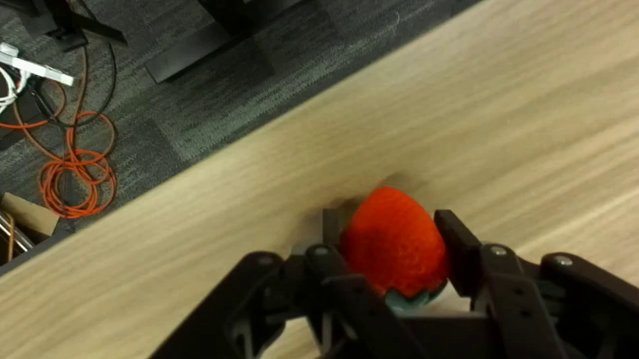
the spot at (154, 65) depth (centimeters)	111
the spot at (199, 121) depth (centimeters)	121
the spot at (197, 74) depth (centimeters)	118
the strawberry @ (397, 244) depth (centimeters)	14
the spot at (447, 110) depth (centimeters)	18
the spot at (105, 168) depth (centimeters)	122
